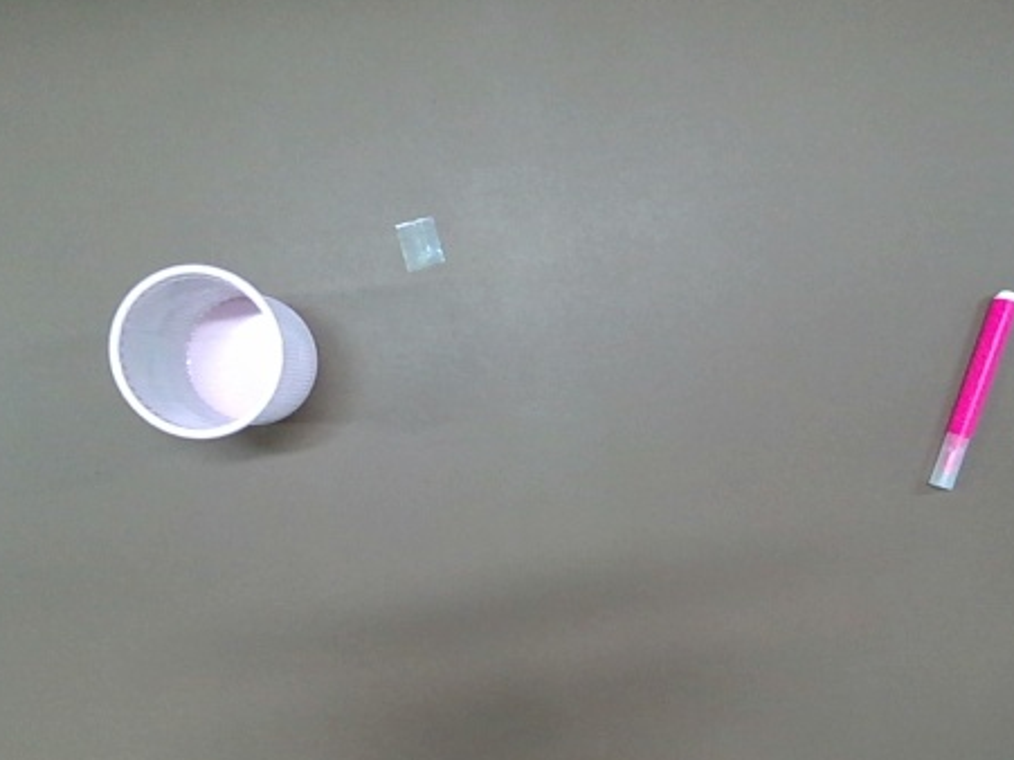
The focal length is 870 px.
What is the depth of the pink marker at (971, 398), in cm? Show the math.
Physical size ≈ 13.0 cm
Edges: (942, 486), (1009, 290)
Size in the image = √((1009 - 942)² + (486 - 290)²) = 207 px
Depth = focal length · physical size / size in the image = 870 · 13.0 / 207 = 54.6 cm
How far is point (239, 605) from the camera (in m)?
0.56
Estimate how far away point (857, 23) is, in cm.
52.5
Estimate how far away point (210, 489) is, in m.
0.55
